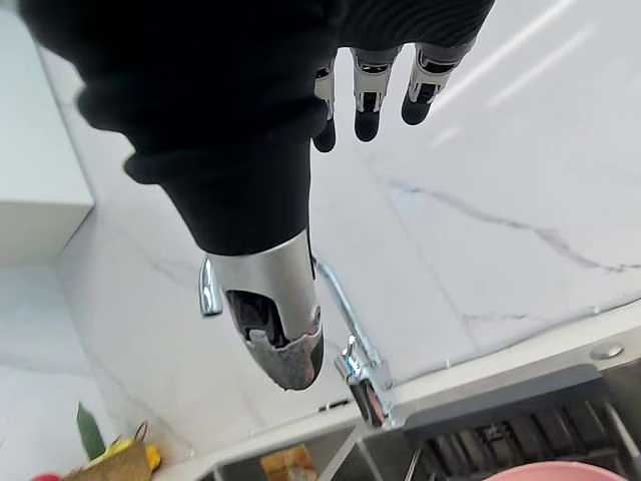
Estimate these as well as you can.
Q1. What's nearer the camera in this picture, point (19, 265) or point (371, 222)? Reply in plain English.
A1. Point (371, 222) is closest.

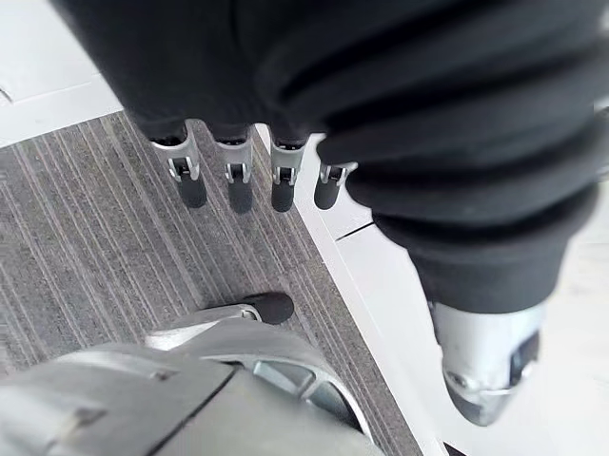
Q2. What's nearer the camera in this picture, point (444, 178) or point (342, 433)? Reply in plain English.
A2. Point (444, 178) is closest.

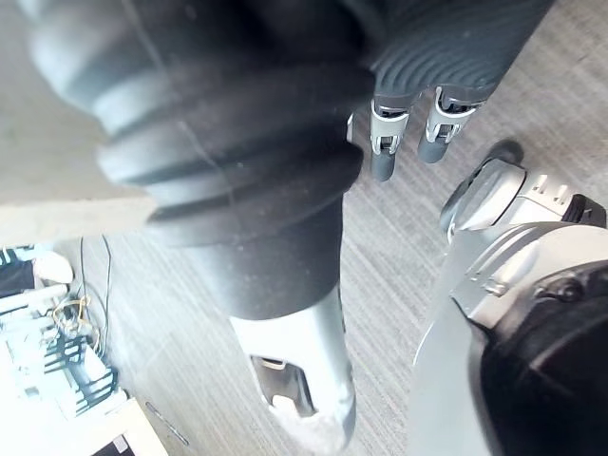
Q3. What's nearer the camera in this picture, point (239, 146) or point (370, 291)? Reply in plain English.
A3. Point (239, 146) is closest.

